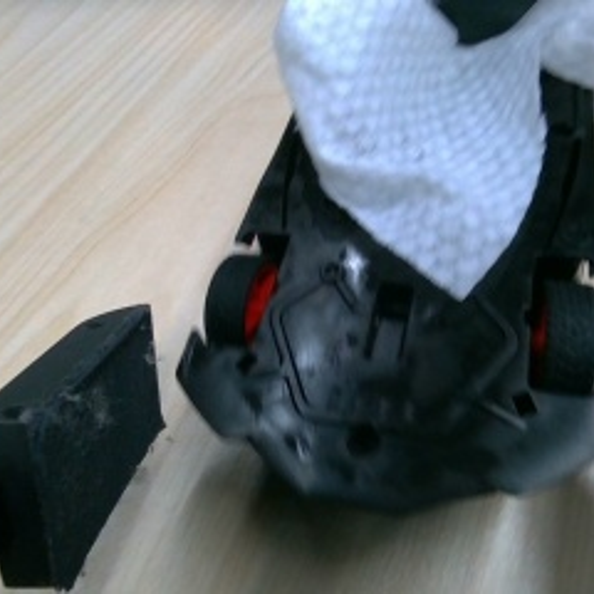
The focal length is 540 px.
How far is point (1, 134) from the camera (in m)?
0.18
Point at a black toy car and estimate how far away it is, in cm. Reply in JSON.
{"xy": [412, 399], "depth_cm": 8.7}
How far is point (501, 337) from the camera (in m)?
0.08
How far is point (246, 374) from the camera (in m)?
0.08
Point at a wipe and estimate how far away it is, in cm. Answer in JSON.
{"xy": [414, 105], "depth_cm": 10.2}
